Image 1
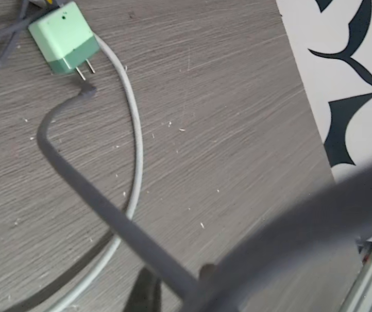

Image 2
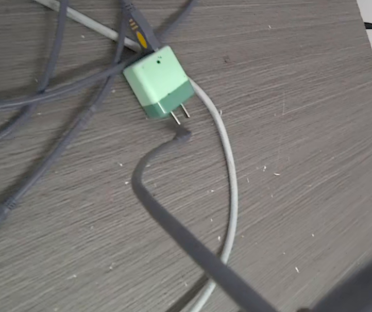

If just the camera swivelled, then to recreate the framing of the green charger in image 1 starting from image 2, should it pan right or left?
Right.

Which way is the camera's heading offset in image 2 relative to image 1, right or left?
Left.

